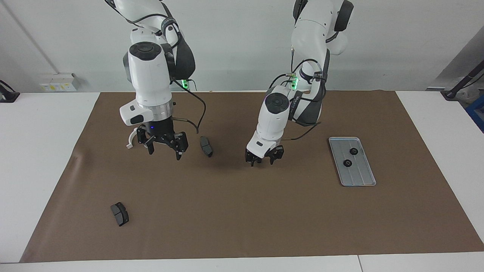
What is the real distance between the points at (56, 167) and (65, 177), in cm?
7.8
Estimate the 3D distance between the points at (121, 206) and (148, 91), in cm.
54.4
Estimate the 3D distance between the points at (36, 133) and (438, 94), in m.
2.02
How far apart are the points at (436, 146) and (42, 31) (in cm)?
241.4
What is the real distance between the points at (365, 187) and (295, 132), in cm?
37.1
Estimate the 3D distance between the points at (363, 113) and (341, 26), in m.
0.51
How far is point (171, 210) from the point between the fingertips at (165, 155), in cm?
25.1
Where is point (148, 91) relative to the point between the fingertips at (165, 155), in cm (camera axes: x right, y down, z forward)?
2.5, -16.6, -19.9
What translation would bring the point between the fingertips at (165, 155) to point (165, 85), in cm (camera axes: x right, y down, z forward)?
6.0, -18.3, -18.2
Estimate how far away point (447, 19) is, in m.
1.62
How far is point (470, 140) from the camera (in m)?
1.10
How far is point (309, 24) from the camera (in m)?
0.72
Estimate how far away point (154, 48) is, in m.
0.52
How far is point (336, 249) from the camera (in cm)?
79.6
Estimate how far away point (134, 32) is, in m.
1.08
